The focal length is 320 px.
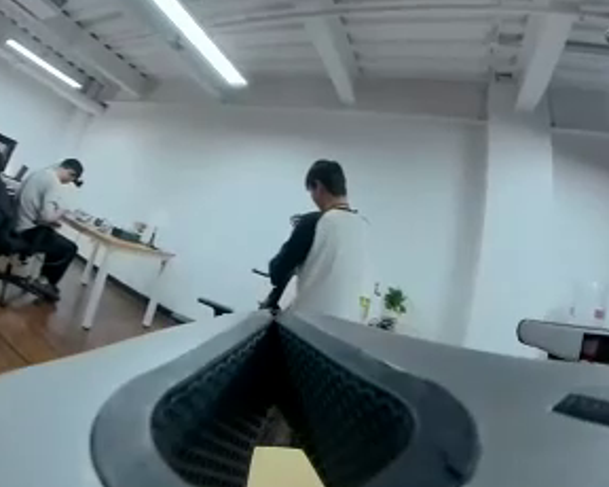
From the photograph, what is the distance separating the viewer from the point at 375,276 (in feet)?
9.235

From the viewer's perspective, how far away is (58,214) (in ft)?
6.897

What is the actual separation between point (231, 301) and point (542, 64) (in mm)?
3298

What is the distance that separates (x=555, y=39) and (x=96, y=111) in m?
5.924

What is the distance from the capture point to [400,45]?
2.317m

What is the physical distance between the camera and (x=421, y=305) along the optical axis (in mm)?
2665

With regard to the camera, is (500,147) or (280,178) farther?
(280,178)

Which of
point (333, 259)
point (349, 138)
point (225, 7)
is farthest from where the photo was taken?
point (349, 138)

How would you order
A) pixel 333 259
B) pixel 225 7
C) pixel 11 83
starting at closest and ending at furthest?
pixel 333 259 < pixel 225 7 < pixel 11 83

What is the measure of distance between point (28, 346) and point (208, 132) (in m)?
2.881

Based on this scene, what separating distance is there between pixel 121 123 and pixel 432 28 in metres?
4.461

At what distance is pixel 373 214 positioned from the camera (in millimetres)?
2864

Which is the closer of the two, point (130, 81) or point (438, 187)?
point (438, 187)

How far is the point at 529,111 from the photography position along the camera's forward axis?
225.6 centimetres

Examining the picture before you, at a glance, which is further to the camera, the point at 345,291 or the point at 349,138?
the point at 349,138

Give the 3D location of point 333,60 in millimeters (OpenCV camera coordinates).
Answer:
(257, -1468, 2311)

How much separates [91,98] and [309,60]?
4.083 meters

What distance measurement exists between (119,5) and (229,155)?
76.68 inches

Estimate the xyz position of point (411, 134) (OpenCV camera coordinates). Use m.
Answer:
(1.012, -0.969, 2.794)

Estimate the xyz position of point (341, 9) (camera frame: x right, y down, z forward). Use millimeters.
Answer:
(256, -1404, 1604)

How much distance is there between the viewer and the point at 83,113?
15.194ft

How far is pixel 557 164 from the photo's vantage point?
2290mm

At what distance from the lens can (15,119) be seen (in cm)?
381.9
